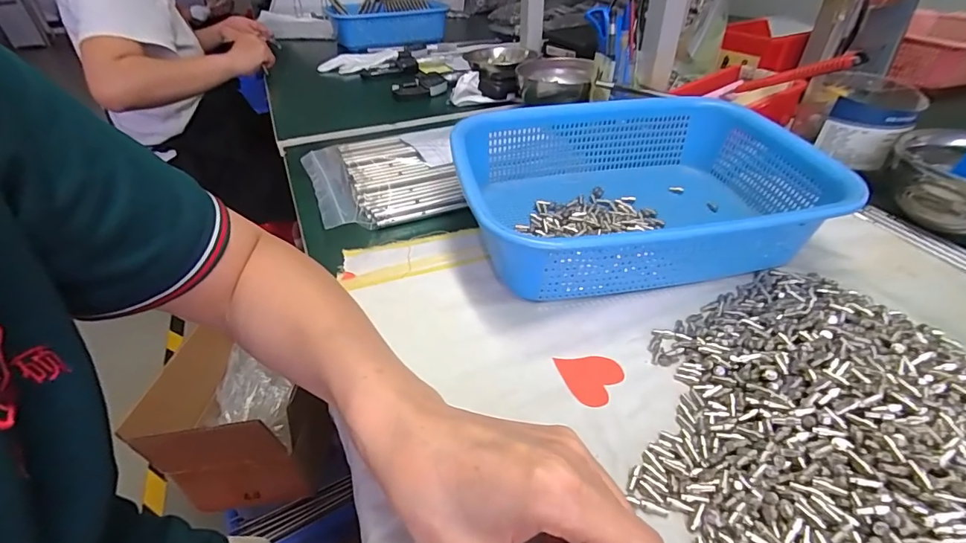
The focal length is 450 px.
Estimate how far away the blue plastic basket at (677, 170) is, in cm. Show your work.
Opposite edges: (475, 219), (868, 186)
Actual span ≈ 33.2 cm
Apparent span = √((868 − 475)² + (219 − 186)²) = 394 px
Distance from the camera = focal length × actual span / apparent span = 450 × 33.2 / 394 = 37.9 cm
